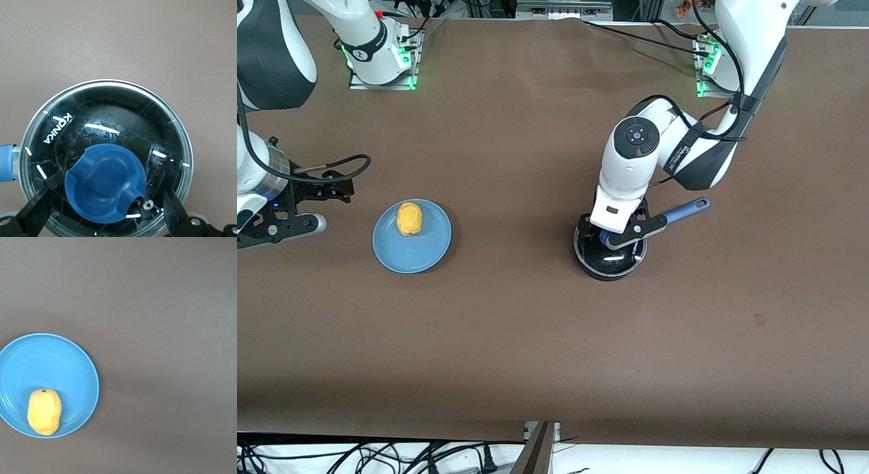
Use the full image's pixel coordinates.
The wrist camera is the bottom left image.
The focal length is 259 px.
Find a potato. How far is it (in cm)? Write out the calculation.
Position in the image: (44, 412)
Edge pixels: (41, 434), (47, 389)
Apparent size = sqrt((47 - 41)^2 + (434 - 389)^2) = 45 px
Real size: about 8.5 cm
Depth = focal length * real size / apparent size = 259 * 8.5 / 45 = 48.9 cm
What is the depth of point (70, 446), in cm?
52.3
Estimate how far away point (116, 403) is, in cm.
49.8
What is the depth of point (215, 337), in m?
0.46
